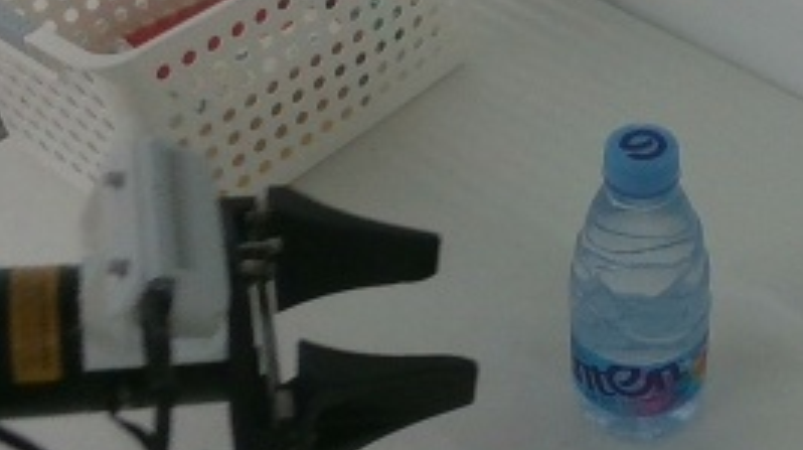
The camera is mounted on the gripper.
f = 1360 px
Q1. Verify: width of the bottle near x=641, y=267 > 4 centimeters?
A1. yes

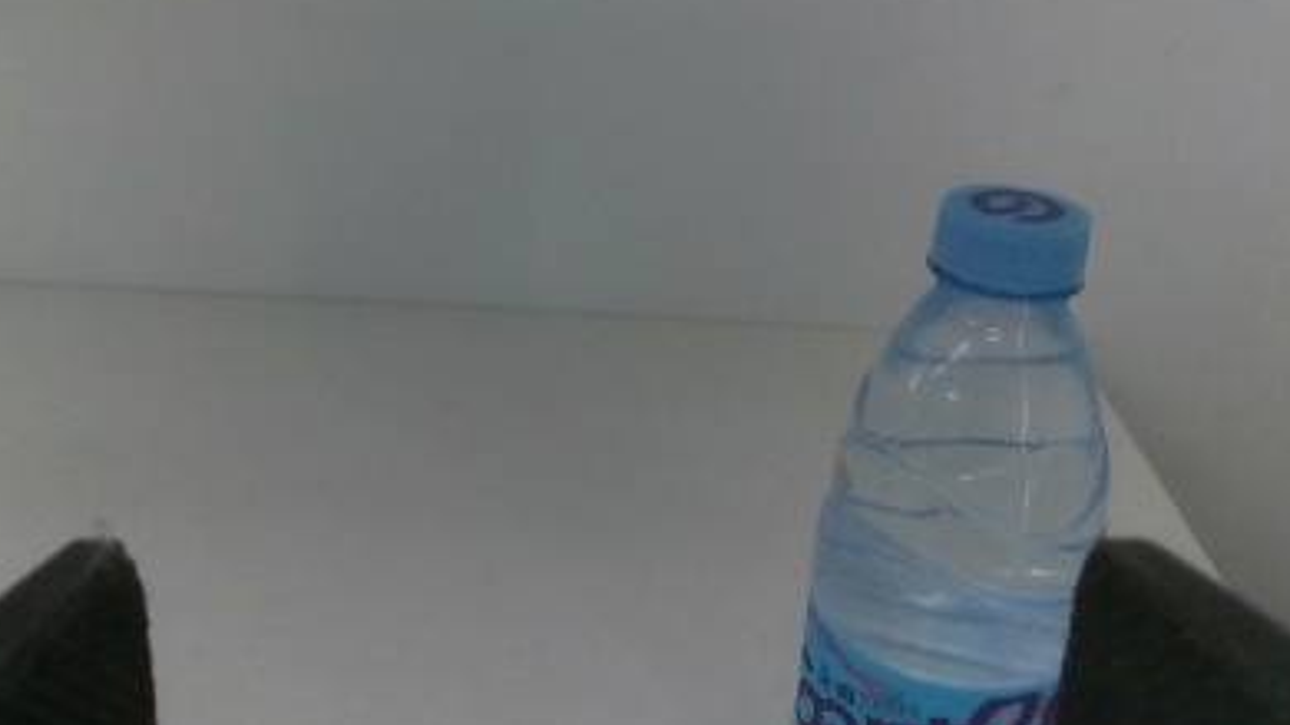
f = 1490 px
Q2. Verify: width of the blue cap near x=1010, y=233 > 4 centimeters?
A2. no

